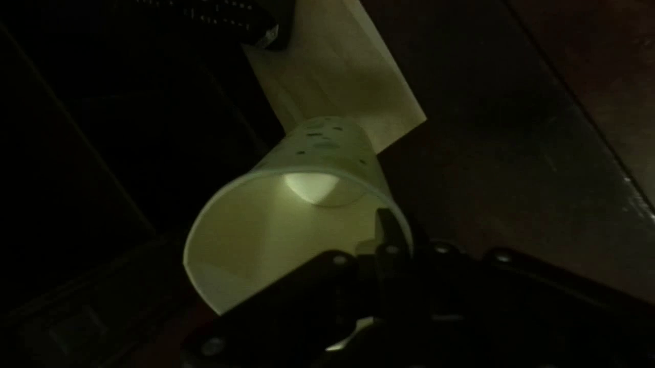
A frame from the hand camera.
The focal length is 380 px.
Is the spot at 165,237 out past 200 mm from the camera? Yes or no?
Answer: yes
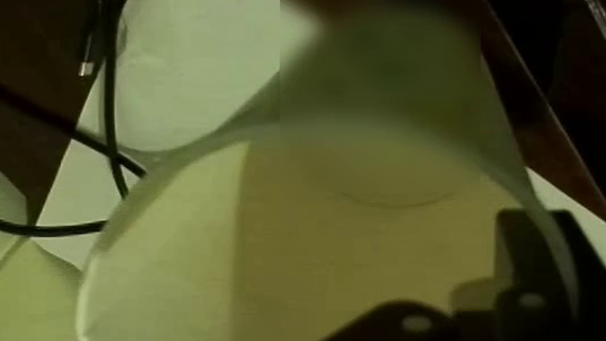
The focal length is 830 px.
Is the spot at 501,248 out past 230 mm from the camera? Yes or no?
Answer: no
